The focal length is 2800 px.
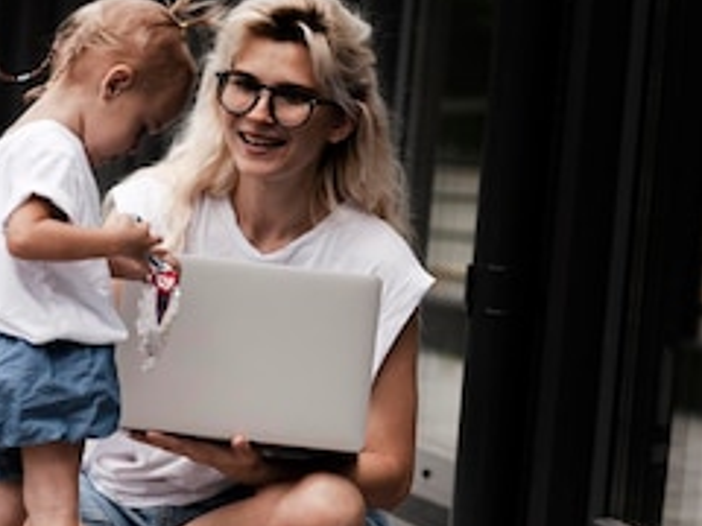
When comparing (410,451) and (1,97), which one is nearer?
(410,451)

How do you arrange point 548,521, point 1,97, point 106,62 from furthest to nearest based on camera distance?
point 1,97 > point 548,521 > point 106,62

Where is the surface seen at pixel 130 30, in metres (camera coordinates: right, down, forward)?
(-0.34, -0.36, 4.30)

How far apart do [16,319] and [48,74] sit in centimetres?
54

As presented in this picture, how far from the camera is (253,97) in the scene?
15.4ft

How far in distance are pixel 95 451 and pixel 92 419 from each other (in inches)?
27.6

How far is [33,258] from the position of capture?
419 cm

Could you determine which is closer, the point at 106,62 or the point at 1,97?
the point at 106,62

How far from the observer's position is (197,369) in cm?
459

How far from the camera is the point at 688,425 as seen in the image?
5.61 meters

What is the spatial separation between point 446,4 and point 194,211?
2490 millimetres

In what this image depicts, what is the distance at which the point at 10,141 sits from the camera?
4.28 meters

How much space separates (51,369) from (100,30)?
527mm

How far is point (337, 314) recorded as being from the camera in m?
4.63

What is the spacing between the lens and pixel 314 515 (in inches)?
182

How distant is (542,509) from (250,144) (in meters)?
1.30

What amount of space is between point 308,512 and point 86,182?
73 centimetres

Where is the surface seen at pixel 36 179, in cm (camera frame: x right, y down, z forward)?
(-47, -13, 420)

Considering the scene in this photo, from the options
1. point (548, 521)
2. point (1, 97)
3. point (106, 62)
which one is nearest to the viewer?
point (106, 62)

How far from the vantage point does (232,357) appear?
15.1ft

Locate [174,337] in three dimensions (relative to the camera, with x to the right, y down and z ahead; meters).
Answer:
(-0.29, 0.12, 4.59)

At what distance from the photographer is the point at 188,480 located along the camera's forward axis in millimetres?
4875
